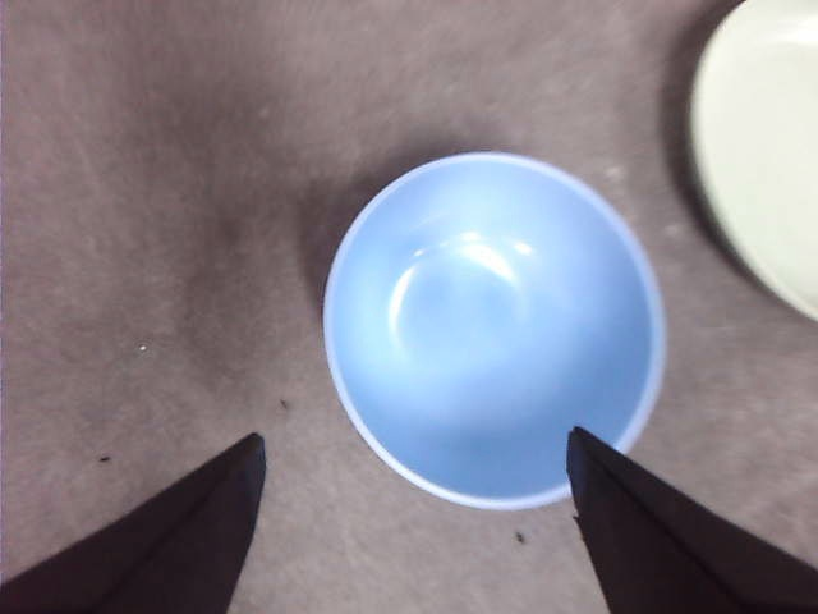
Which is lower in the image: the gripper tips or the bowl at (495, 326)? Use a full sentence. In the image, the gripper tips appear lower than the bowl at (495, 326).
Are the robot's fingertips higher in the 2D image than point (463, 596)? Yes.
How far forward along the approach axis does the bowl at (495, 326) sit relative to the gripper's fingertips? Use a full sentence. Looking down the gripper's axis, the fingertips are behind the bowl by 14.9 centimetres.
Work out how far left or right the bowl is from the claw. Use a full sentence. Compared with the fingertips, the bowl sits off to the side by 3.5 centimetres to the right.
